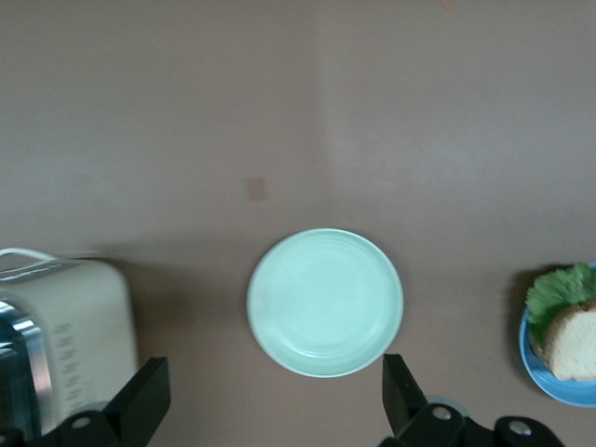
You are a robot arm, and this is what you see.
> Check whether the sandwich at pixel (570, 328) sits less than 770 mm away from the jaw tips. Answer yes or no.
yes
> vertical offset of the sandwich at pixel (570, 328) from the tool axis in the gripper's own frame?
down by 84 mm
